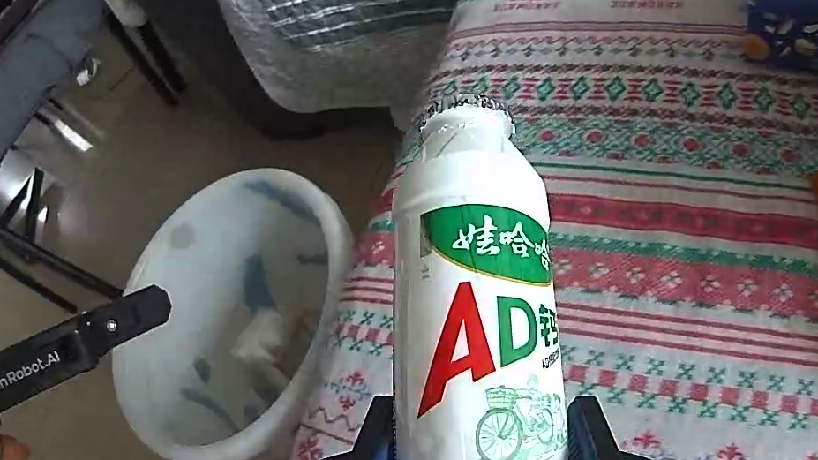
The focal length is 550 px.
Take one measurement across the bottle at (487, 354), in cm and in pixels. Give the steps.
Physical size ~ 3.3 cm
Endpoints: (394, 360), (560, 350)
Size in pixels = sqrt((560 - 394)**2 + (360 - 350)**2) = 166 px
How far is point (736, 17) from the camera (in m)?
0.24
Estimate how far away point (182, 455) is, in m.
0.25
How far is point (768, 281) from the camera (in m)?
0.18
